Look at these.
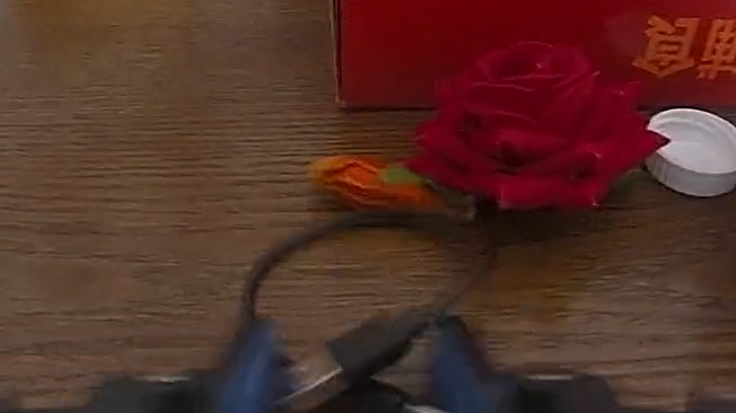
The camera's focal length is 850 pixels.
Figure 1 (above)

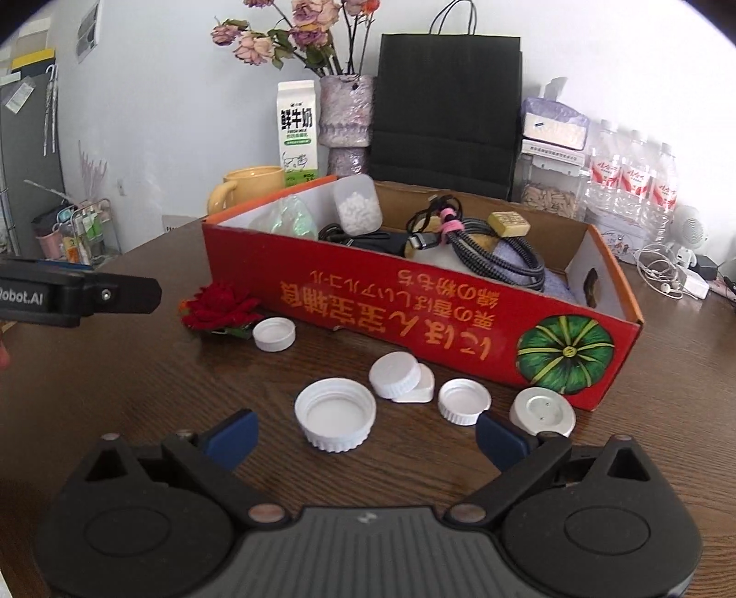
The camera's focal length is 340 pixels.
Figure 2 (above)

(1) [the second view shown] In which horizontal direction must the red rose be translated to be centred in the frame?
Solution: Right
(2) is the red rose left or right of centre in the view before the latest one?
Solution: Right
